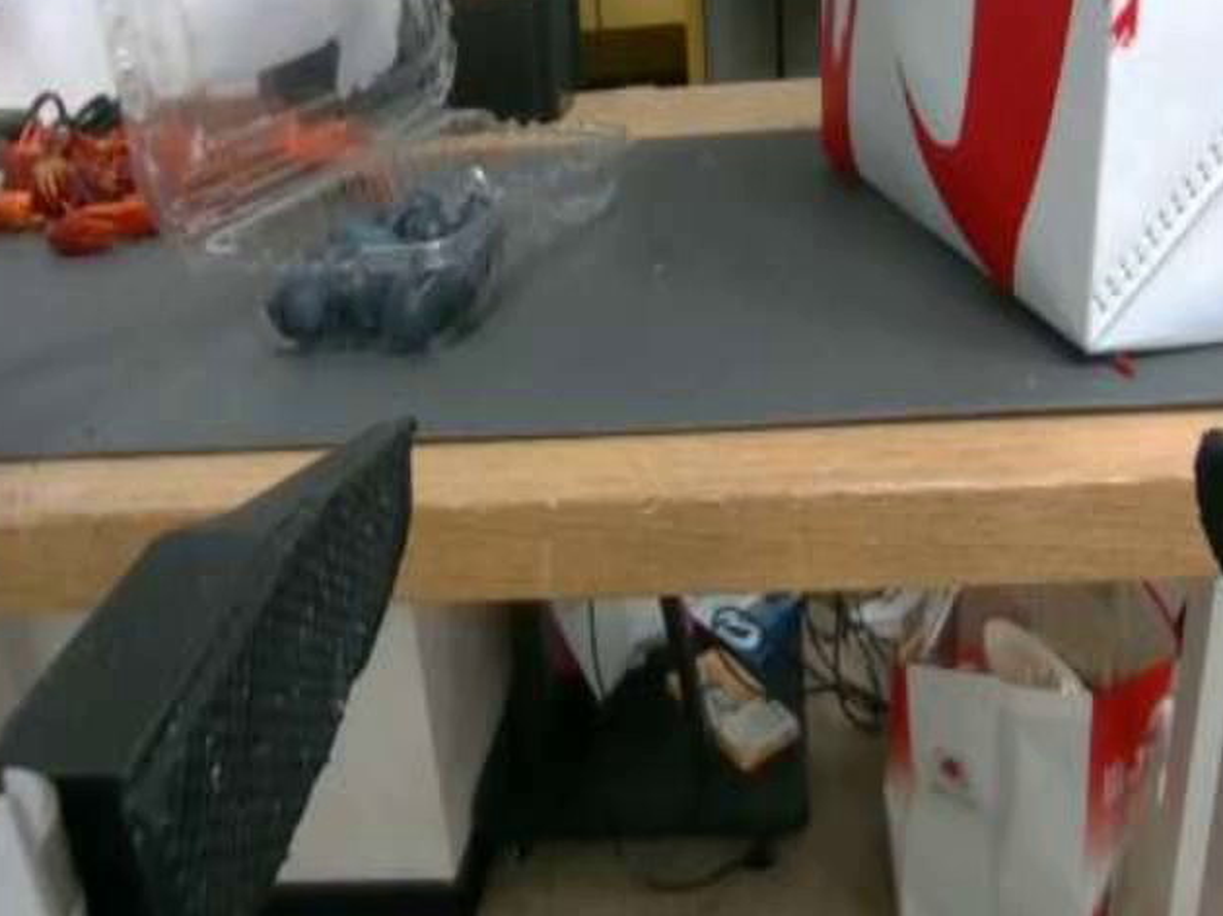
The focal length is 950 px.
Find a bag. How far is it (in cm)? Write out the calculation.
Pixel: (1033, 693)
Edges: (890, 765), (1156, 799)
Span in pixels = √((1156 - 890)² + (799 - 765)²) = 268 px
Real span ≈ 28.4 cm
Distance = focal length × real span / span in pixels = 950 × 28.4 / 268 = 100.7 cm
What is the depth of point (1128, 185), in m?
0.261
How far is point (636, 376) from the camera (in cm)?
29.5
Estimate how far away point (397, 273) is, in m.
0.319
